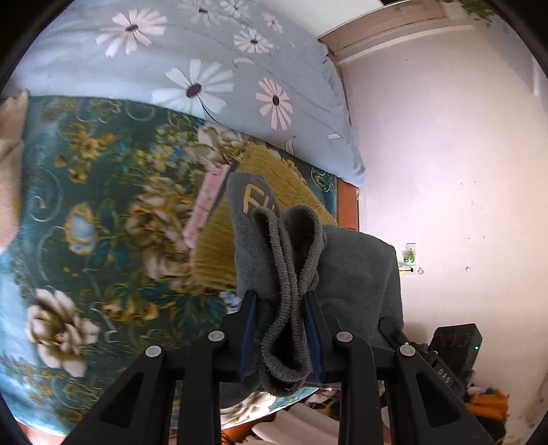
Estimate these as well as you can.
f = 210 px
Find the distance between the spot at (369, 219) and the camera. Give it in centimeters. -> 170.8 centimeters
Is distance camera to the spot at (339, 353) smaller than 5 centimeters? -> no
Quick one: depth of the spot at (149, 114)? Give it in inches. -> 12.9 inches
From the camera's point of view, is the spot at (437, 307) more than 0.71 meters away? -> yes
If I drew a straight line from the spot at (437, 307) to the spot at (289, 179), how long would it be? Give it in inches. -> 66.8 inches
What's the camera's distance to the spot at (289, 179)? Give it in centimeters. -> 36.1 centimeters
